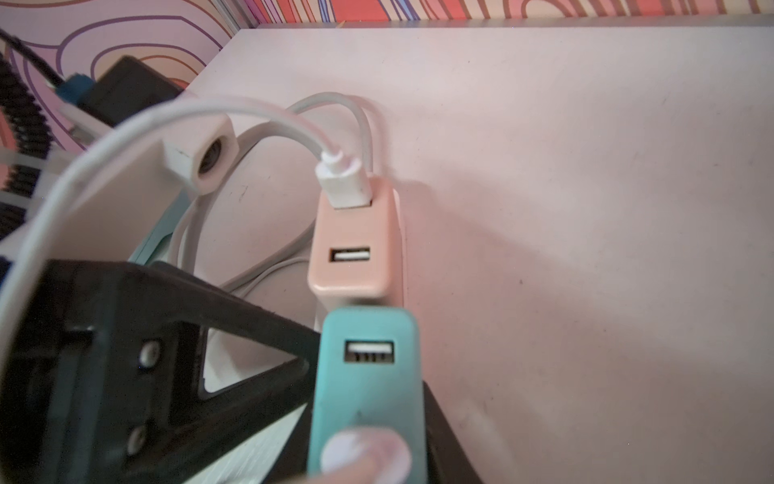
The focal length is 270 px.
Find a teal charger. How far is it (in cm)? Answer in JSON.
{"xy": [369, 331], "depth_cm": 7.9}
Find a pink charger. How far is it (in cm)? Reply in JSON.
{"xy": [352, 251], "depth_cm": 9.6}
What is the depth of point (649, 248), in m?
0.112
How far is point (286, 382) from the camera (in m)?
0.103
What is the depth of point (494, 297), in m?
0.127
